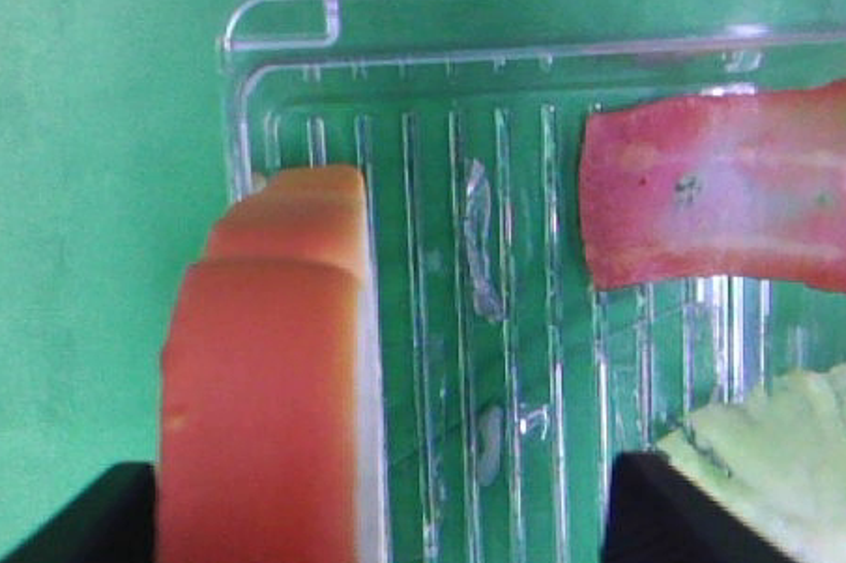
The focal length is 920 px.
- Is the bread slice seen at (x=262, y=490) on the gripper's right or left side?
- left
